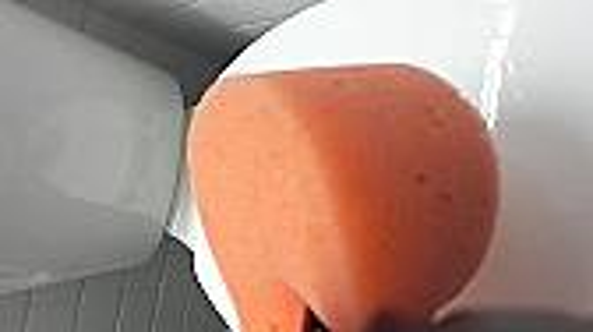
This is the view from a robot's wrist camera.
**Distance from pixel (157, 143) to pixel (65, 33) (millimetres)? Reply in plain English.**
I get 184 mm.

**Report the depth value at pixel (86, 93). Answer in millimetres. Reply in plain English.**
Somewhere near 418 mm.

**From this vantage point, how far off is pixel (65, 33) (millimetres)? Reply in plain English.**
Approximately 405 mm.

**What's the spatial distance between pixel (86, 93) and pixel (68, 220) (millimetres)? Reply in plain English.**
I get 179 mm.

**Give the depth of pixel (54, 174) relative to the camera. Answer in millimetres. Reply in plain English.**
Somewhere near 406 mm.

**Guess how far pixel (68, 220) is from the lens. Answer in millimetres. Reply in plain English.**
Around 430 mm.

